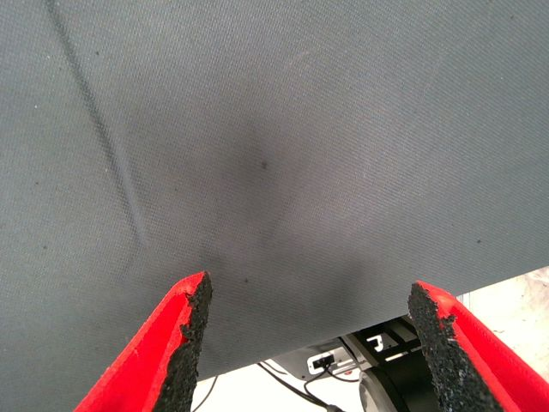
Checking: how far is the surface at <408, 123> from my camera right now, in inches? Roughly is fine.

The camera is separated from the surface at <408, 123> by 5 inches.

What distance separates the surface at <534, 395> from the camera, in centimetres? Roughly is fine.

Measured from the camera, the surface at <534, 395> is 6 centimetres away.

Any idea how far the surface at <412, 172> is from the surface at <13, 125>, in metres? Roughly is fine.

The estimated distance from the surface at <13, 125> to the surface at <412, 172> is 0.14 metres.

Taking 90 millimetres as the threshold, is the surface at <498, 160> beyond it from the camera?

Yes.

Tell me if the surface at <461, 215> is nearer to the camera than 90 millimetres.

No.

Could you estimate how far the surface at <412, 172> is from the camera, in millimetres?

The depth of the surface at <412, 172> is 133 millimetres.

